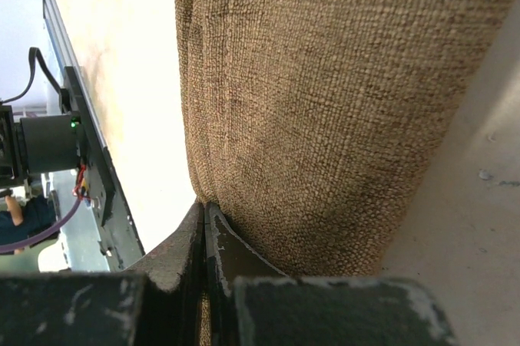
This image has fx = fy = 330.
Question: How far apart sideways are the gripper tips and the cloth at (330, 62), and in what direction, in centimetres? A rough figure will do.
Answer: right by 3 centimetres

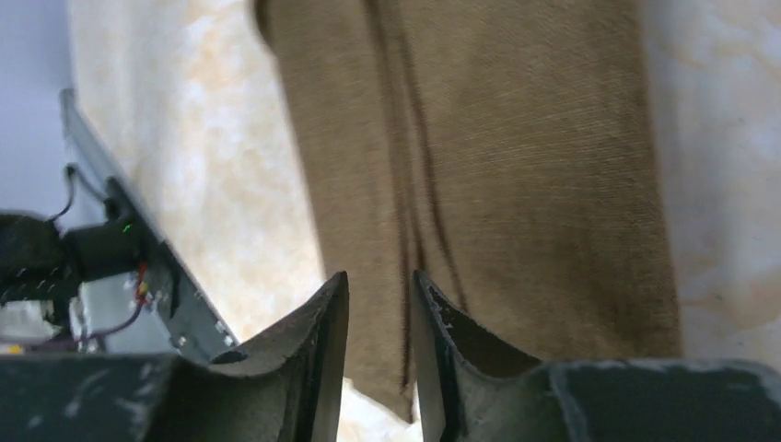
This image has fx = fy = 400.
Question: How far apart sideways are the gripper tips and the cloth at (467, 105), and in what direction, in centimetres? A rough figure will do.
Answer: right by 3 centimetres

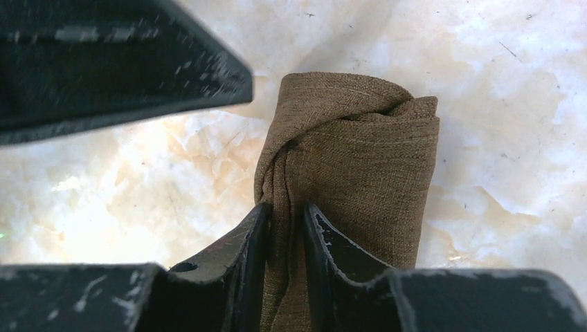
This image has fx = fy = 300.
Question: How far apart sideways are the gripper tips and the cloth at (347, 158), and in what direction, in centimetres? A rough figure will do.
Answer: right by 3 centimetres

